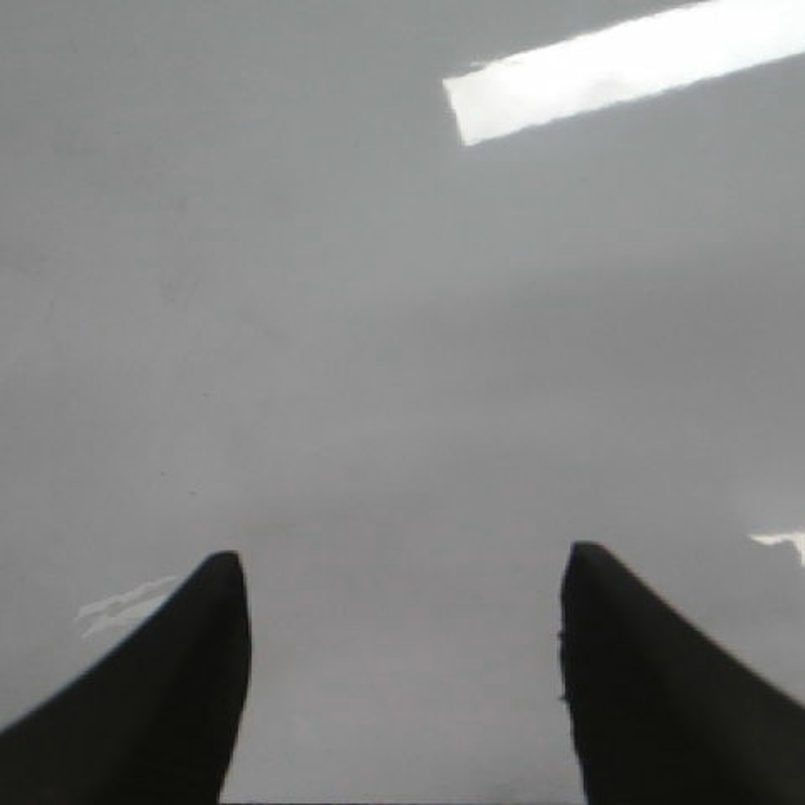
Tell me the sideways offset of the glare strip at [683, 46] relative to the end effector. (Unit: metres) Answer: Right by 0.087 meters.
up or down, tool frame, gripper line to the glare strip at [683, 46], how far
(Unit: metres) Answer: Up by 0.079 meters.
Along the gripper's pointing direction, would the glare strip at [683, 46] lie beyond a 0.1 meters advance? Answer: Yes.
